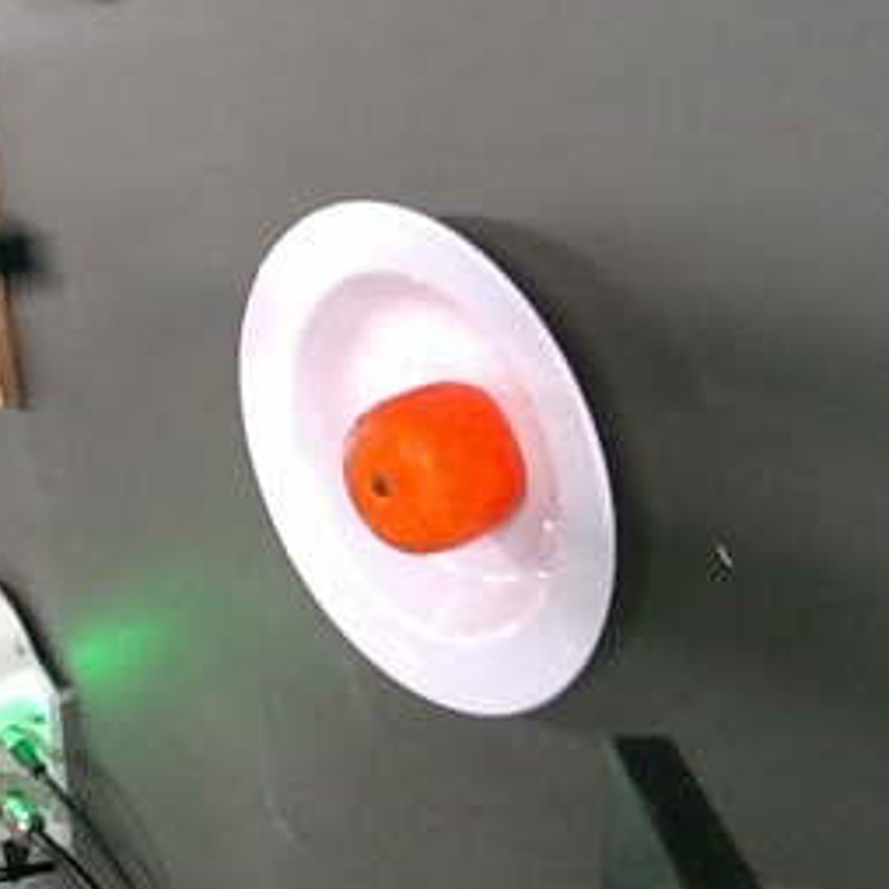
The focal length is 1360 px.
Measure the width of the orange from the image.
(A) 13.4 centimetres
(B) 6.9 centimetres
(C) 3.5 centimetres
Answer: B
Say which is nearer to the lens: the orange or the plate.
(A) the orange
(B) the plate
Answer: A
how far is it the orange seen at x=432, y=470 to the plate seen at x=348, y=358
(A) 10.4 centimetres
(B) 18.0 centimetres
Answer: A
